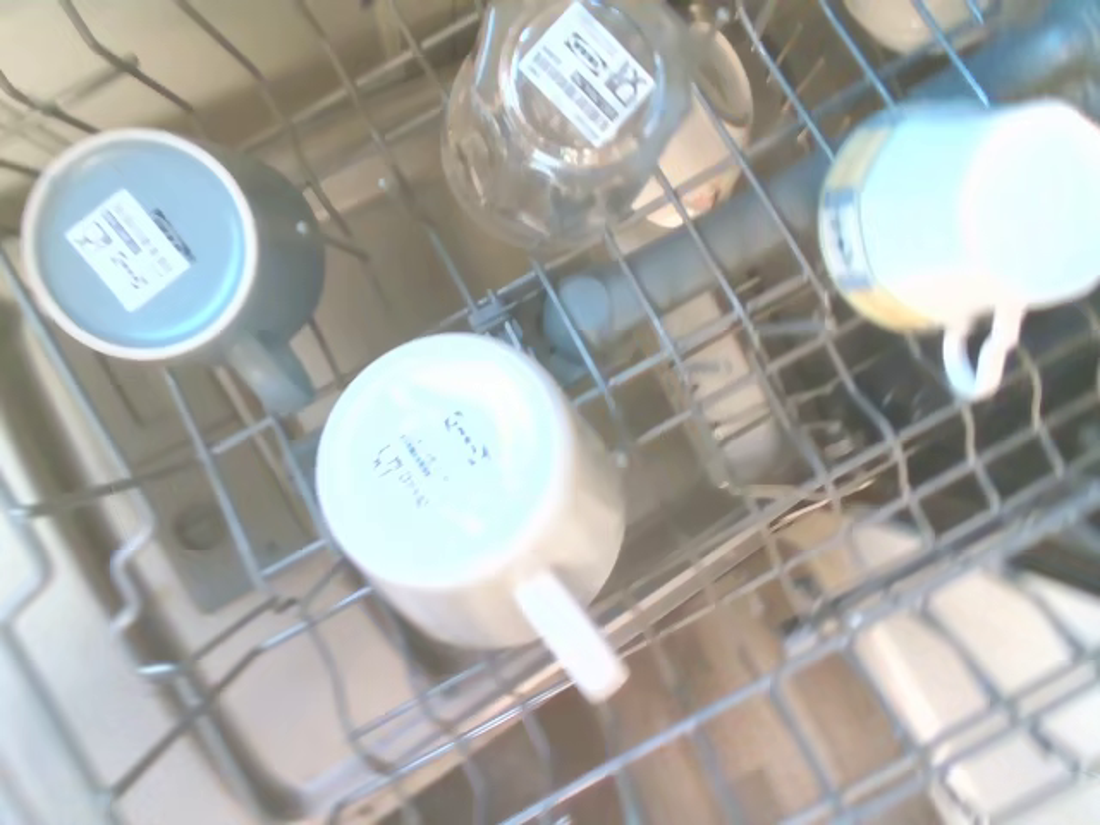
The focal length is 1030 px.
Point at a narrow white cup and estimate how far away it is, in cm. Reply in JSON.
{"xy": [970, 217], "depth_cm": 32.0}
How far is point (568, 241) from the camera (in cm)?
40.6
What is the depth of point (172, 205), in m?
0.343
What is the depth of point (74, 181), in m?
0.341
